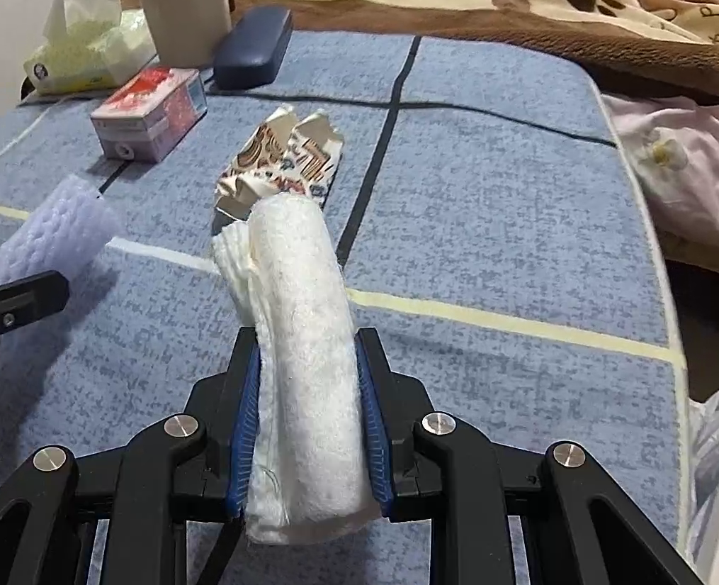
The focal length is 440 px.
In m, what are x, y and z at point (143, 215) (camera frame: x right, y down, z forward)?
(-0.118, -0.040, 0.216)

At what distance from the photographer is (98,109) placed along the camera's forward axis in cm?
22.9

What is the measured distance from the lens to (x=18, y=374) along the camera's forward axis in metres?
0.15

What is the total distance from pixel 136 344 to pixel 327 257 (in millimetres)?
101

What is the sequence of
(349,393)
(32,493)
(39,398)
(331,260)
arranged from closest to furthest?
1. (32,493)
2. (349,393)
3. (331,260)
4. (39,398)

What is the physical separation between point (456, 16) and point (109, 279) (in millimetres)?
558

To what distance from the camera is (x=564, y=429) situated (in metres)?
0.14

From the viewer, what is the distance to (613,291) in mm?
176

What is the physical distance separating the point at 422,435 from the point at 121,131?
255mm

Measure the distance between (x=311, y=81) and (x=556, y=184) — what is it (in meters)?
0.19

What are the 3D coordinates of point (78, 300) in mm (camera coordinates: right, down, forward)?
(-135, 8, 181)

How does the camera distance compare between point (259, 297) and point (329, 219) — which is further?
point (329, 219)

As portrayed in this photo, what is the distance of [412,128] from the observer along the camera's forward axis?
255 millimetres

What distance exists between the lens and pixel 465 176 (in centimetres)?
22.6

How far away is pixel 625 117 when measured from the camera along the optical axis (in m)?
0.40

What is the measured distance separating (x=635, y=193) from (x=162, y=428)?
0.26 metres

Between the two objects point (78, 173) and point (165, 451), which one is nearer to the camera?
point (165, 451)

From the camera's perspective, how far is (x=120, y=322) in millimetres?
174

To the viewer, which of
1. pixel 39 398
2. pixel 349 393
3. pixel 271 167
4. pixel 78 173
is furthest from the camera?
pixel 78 173

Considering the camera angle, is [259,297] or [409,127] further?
[409,127]

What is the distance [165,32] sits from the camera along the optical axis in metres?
0.30

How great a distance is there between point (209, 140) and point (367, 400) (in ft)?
0.74

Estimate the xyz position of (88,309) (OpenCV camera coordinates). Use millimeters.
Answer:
(-127, 12, 178)
